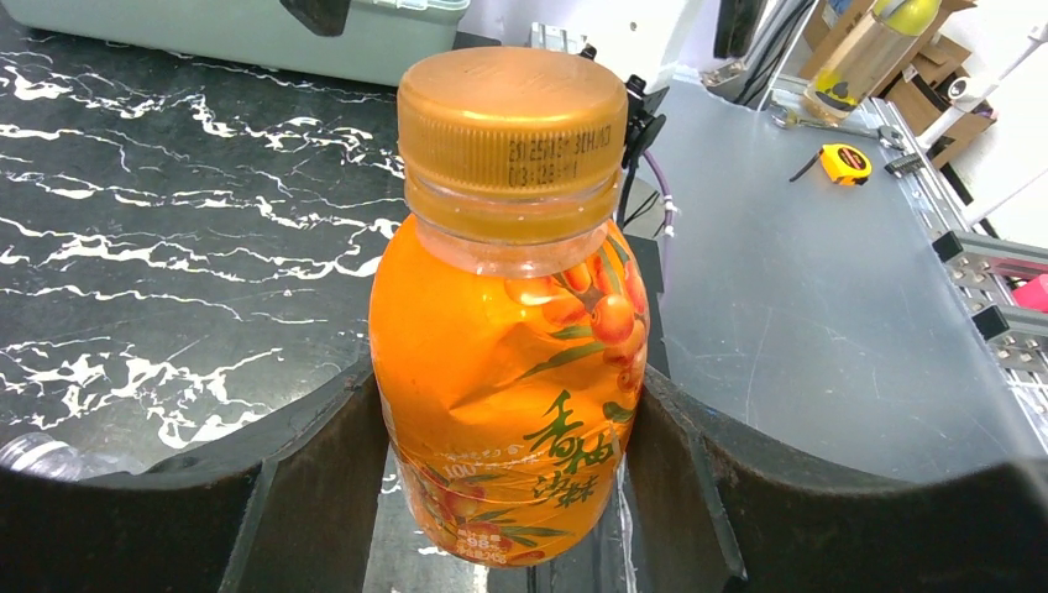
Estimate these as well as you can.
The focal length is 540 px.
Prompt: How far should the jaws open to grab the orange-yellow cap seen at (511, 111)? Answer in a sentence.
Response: I'd estimate 3.6 cm.

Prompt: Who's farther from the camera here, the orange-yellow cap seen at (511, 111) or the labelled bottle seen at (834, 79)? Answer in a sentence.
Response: The labelled bottle sits farther back.

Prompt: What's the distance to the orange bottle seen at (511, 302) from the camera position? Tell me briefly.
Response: Approximately 9.3 cm.

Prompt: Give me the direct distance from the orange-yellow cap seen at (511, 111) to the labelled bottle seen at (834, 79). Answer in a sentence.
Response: The distance is about 80.4 cm.

